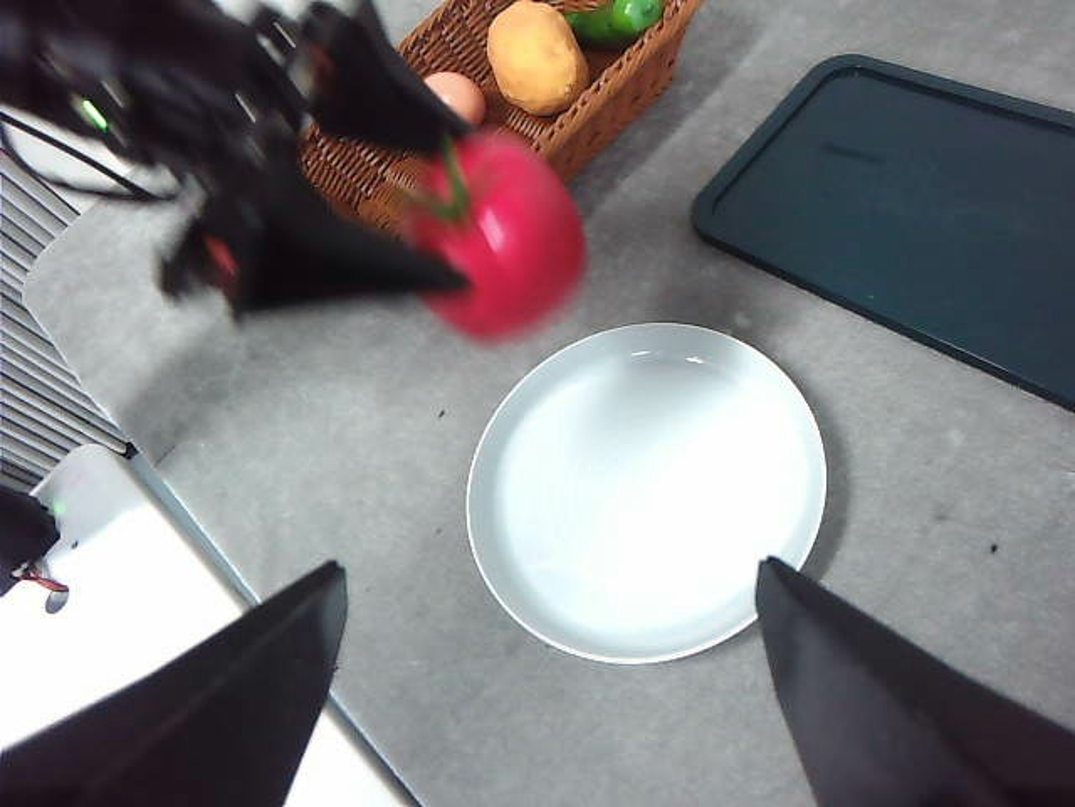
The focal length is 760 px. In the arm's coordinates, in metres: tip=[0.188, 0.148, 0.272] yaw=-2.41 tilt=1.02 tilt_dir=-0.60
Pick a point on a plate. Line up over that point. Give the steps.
Plate: pixel (647, 488)
Where the gripper would land: (759, 792)
Gap right in the picture ≈ -0.035 m
Gap up in the picture ≈ 0.140 m
Picture right, in the arm's axes = (cos(yaw), sin(yaw)) = (cos(-2.41), sin(-2.41)) = (-0.744, -0.668)
Picture up, in the arm's axes = (-sin(yaw), cos(yaw)) = (0.668, -0.744)
Move = gap right × picture right + gap up × picture up = -0.035 × (-0.744, -0.668) + 0.140 × (0.668, -0.744) = (0.120, -0.081) m
Goal = tip + move = (0.188, 0.148) + (0.120, -0.081) = (0.308, 0.067) m
Length of the move = √(0.120² + (-0.081)²) = 0.145 m
Lined up already (within 0.02 m)? 0.145 ≥ 0.02, so no
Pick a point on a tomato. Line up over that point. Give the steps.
Tomato: pixel (506, 236)
Where the gripper would land: (759, 792)
Gap right in the picture ≈ -0.040 m
Gap up in the picture ≈ 0.152 m
Picture right, in the arm's axes = (cos(yaw), sin(yaw)) = (cos(-2.41), sin(-2.41)) = (-0.744, -0.668)
Picture up, in the arm's axes = (-sin(yaw), cos(yaw)) = (0.668, -0.744)
Move = gap right × picture right + gap up × picture up = -0.040 × (-0.744, -0.668) + 0.152 × (0.668, -0.744) = (0.131, -0.086) m
Goal = tip + move = (0.188, 0.148) + (0.131, -0.086) = (0.319, 0.062) m
Length of the move = √(0.131² + (-0.086)²) = 0.157 m
Lined up already (within 0.02 m)? 0.157 ≥ 0.02, so no
